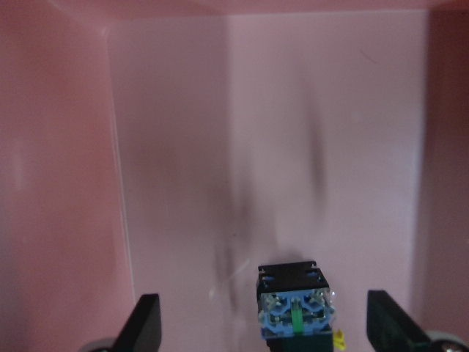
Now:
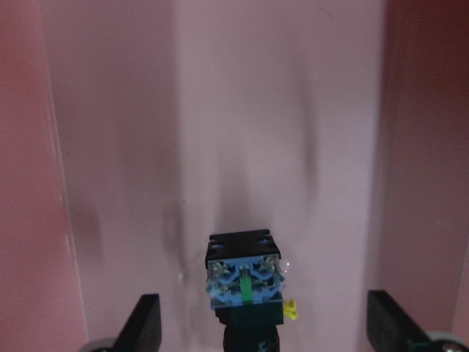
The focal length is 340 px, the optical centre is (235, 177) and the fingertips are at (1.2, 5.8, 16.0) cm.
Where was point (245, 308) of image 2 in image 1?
[297, 339]
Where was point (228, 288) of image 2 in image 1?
[279, 319]
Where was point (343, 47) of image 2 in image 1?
[386, 89]
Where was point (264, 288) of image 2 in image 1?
[314, 320]
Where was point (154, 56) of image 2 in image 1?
[209, 102]
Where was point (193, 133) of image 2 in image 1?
[243, 172]
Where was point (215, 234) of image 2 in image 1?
[263, 265]
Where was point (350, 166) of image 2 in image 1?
[394, 200]
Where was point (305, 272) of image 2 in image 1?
[352, 302]
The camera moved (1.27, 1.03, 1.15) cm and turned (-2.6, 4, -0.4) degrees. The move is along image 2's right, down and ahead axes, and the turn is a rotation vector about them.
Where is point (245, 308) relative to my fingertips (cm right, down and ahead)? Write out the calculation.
In image 1: (297, 339)
Lens distortion: small
Without the rotation = (297, 339) rotated by (2.6, -4, 0.4) degrees = (271, 319)
Shift in x = 271 - 245 = 26 px
Pixels from centre = 271 - 235 = 36 px
Depth = (focal length × move right - pixels from centre × move ahead) / shift = (340 × 1.27 - 36 × 1.15) / 26 = (431.8 - 41.4) / 26 = 390.4 / 26 = 15.0 cm
Right of the camera = (x - centre x) × depth / focal length = (245 - 235) × 15.0 / 340 = 0.4 cm
Down from the camera = (y - centre y) × depth / focal length = (308 - 177) × 15.0 / 340 = 5.8 cm
From the fingertips = (right, down, depth) - fingertips = (0.4, 5.8, 15.0) - (1.2, 5.8, 16.0) = (-0.8, 0.0, -1.0) cm
Between the fingers? yes
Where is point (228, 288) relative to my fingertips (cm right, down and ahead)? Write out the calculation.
In image 1: (279, 319)
Lens distortion: small
Without the rotation = (279, 319) rotated by (2.6, -4, 0.4) degrees = (254, 301)
Shift in x = 254 - 228 = 26 px
Pixels from centre = 254 - 235 = 19 px
Depth = (focal length × move right - pixels from centre × move ahead) / shift = (340 × 1.27 - 19 × 1.15) / 26 = (431.8 - 21.85) / 26 = 409.95 / 26 = 15.8 cm
Right of the camera = (x - centre x) × depth / focal length = (228 - 235) × 15.8 / 340 = -0.3 cm
Down from the camera = (y - centre y) × depth / focal length = (288 - 177) × 15.8 / 340 = 5.2 cm
From the fingertips = (right, down, depth) - fingertips = (-0.3, 5.2, 15.8) - (1.2, 5.8, 16.0) = (-1.5, -0.6, -0.2) cm
Between the fingers? yes
